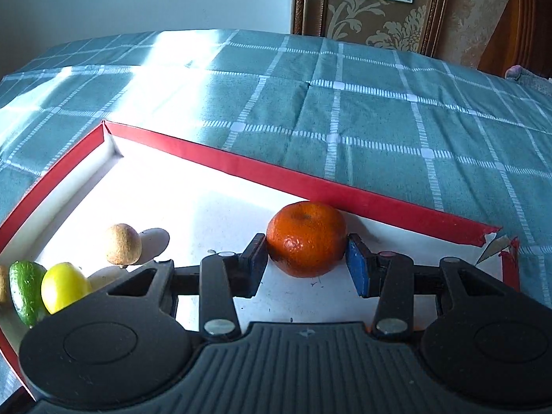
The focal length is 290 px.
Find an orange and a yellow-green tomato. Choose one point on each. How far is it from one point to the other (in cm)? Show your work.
Orange: at (306, 235), depth: about 12.7 cm
Yellow-green tomato: at (72, 288), depth: about 10.9 cm
Offset across the image: about 12.8 cm
Depth offset = 12.7 - 10.9 = 1.8 cm
Straight-line distance = sqrt(offset across the image^2 + depth offset^2) = sqrt(12.8^2 + 1.8^2) = 12.9 cm
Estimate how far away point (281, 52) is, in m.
0.405
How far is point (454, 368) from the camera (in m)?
0.040
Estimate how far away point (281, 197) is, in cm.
18.8
